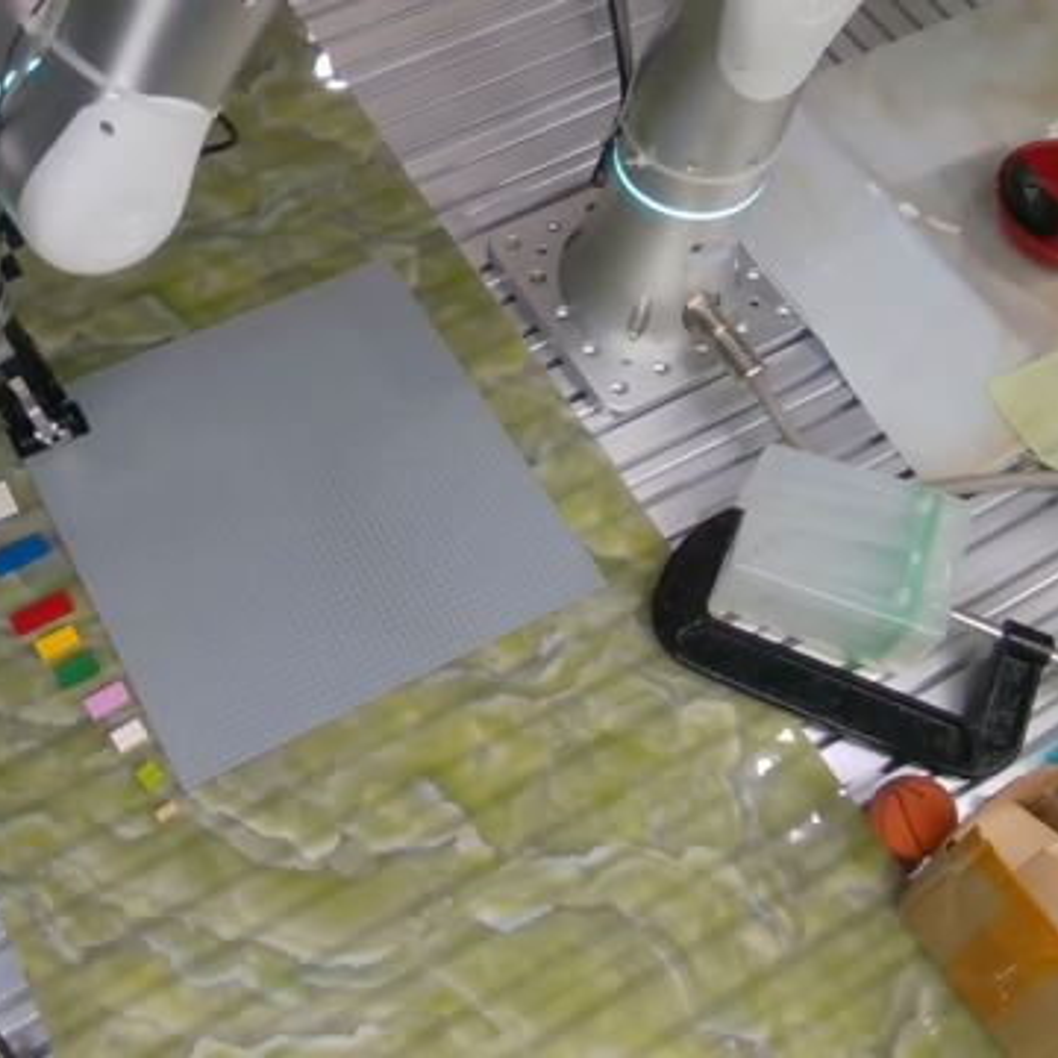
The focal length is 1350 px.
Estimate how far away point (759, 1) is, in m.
0.88
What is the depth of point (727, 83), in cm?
95.7
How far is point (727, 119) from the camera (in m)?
0.99
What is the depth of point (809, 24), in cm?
91.4
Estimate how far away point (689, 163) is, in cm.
103.2
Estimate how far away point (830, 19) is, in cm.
91.9
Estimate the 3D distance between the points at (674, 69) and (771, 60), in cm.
7.5
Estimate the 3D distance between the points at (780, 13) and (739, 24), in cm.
2.7
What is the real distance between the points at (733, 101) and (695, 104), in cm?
2.8
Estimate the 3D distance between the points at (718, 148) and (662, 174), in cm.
5.3
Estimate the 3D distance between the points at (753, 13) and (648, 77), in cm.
13.8
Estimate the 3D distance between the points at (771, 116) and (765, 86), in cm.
3.9
